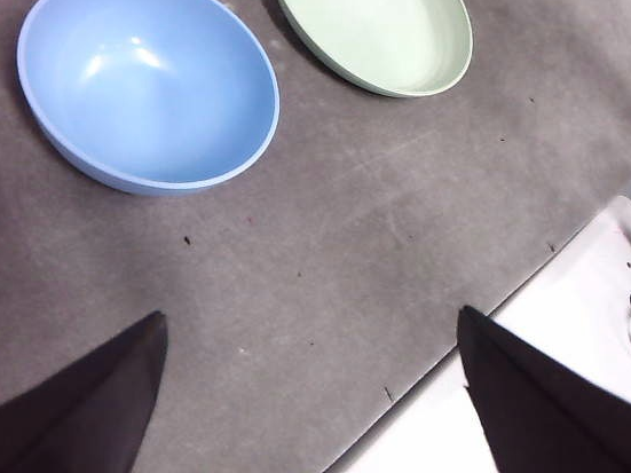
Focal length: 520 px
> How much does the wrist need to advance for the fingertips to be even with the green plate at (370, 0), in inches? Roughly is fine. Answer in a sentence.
Along the gripper's pointing direction, the green plate at (370, 0) lies ahead of the fingertips by 16 in.
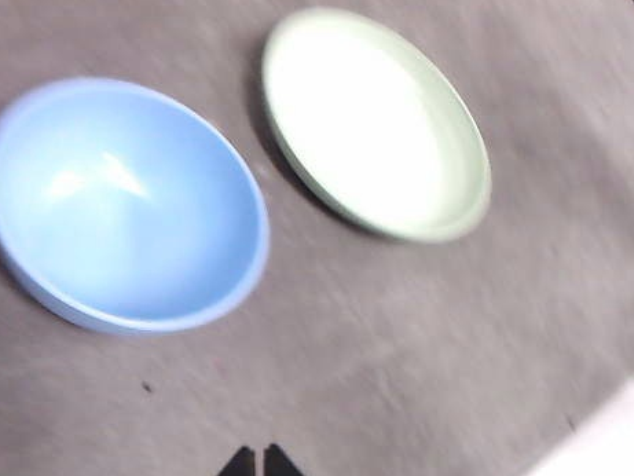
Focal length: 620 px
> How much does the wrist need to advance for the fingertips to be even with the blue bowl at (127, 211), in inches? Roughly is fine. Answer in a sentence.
Along the gripper's pointing direction, the blue bowl at (127, 211) lies ahead of the fingertips by 9 in.
